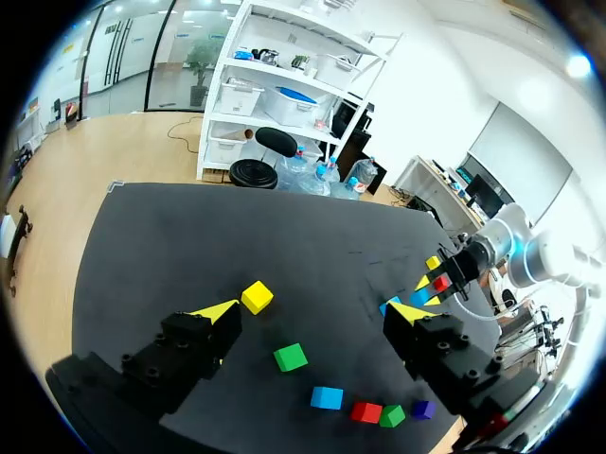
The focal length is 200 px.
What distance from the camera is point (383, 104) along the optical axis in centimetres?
193.2

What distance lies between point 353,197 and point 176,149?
1.813 metres

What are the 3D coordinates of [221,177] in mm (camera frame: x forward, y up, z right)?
(1513, 456, -766)

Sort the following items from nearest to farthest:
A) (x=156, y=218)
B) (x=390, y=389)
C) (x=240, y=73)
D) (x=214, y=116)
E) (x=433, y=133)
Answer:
(x=390, y=389) < (x=156, y=218) < (x=214, y=116) < (x=240, y=73) < (x=433, y=133)

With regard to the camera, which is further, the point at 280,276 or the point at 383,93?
the point at 383,93

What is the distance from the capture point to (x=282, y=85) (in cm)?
140.7

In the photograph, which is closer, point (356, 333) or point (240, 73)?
point (356, 333)

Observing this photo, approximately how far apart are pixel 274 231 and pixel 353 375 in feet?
0.953

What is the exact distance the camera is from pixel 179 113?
7.010 ft

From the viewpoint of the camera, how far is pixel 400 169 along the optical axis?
9.051 ft

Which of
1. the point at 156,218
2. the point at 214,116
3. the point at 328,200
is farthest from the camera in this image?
the point at 214,116

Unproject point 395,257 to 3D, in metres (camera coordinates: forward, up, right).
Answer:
(0.481, -0.068, 0.215)

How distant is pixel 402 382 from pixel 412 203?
2.830m

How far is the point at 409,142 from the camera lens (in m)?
2.386

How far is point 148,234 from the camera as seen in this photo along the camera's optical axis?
0.810 feet

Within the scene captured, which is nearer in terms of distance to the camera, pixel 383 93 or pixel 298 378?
pixel 298 378

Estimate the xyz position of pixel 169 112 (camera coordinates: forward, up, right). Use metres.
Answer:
(2.086, 1.859, -2.211)

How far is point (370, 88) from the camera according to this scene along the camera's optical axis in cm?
120.7

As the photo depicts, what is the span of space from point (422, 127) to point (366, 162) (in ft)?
3.782

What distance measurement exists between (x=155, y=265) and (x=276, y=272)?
197 mm

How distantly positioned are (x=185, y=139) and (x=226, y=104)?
1126mm

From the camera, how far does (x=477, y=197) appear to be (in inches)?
81.61

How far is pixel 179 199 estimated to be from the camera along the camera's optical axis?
32.2 centimetres
